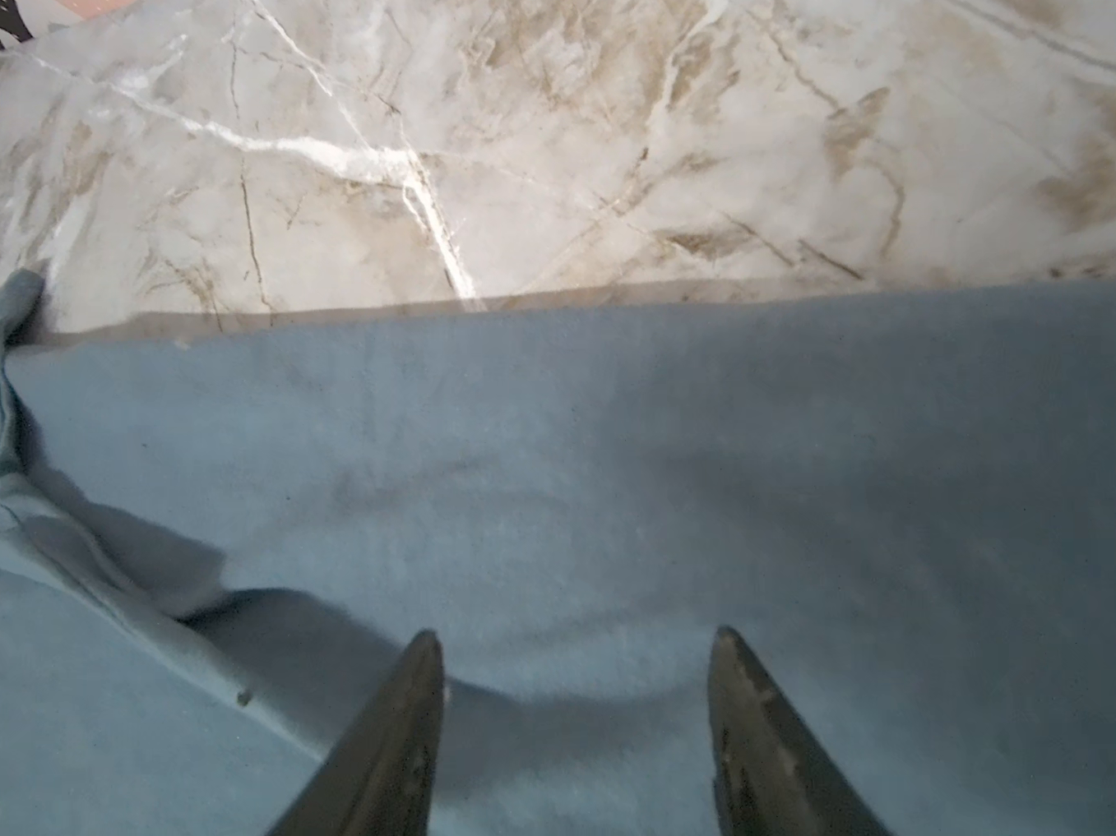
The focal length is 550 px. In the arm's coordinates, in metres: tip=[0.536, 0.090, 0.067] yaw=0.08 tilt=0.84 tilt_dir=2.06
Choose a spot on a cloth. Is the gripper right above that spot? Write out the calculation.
Cloth: at (1012, 510)
Where the gripper would land: (645, 617)
Gap right in the image ≈ 0.077 m
Gap up in the image ≈ 0.023 m
Image right, in the arm's axes = (cos(yaw), sin(yaw)) = (cos(0.08), sin(0.08)) = (0.997, 0.080)
Image up, in the arm's axes = (-sin(yaw), cos(yaw)) = (-0.080, 0.997)
Move = gap right · image right + gap up · image up = 0.077 · (0.997, 0.080) + 0.023 · (-0.080, 0.997) = (0.075, 0.029) m
Goal = tip + move = (0.536, 0.090) + (0.075, 0.029) = (0.611, 0.119) m
Distance to move = √(0.075² + 0.029²) = 0.080 m
Lined up (within 0.02 m)? 0.080 ≥ 0.02, so no
